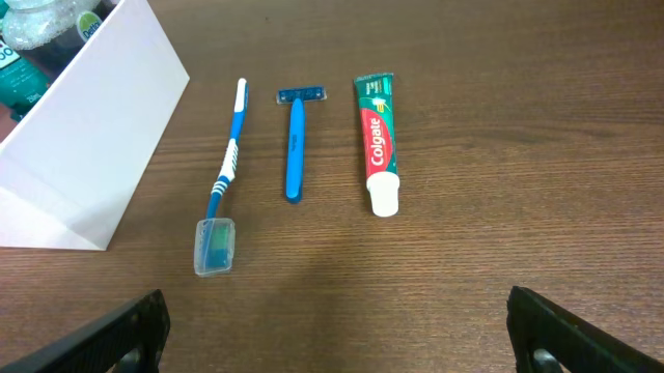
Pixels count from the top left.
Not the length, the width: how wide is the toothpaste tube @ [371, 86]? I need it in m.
0.021 meters.
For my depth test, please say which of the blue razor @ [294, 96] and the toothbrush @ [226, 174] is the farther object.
The blue razor.
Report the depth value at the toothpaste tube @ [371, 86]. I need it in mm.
282 millimeters.
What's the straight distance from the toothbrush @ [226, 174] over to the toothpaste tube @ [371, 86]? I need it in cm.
13.9 centimeters.
